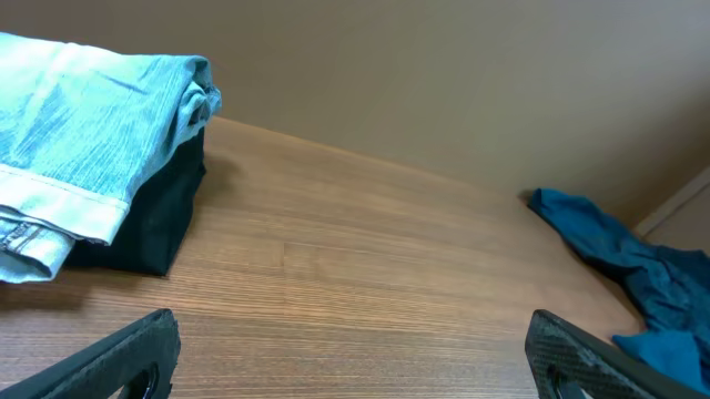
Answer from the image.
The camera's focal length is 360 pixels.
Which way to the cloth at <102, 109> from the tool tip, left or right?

left

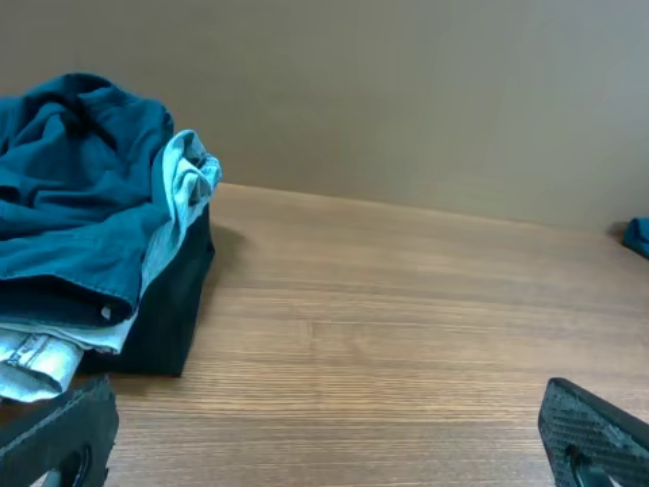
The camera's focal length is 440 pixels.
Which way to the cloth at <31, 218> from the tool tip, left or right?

left

